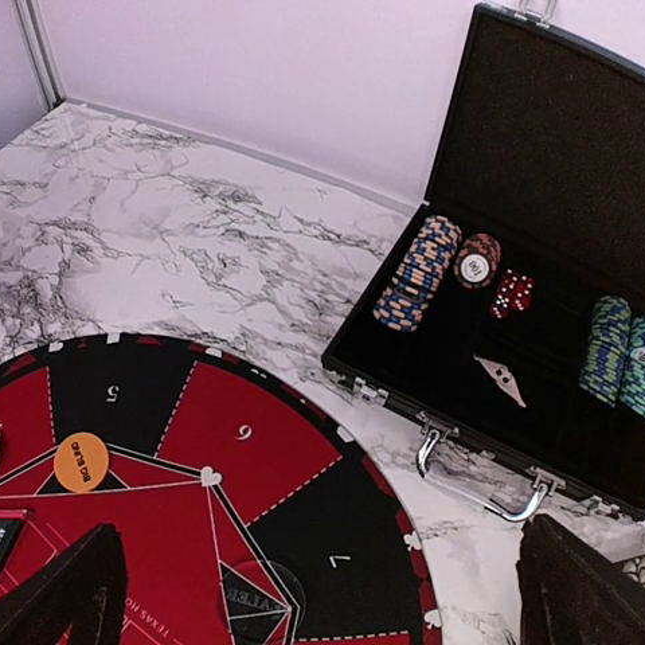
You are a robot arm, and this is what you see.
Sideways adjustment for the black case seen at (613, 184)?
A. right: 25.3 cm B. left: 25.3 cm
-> A. right: 25.3 cm
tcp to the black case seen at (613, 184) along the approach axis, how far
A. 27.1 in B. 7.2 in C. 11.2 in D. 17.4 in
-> C. 11.2 in
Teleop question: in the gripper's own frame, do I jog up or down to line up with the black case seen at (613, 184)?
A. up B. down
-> A. up
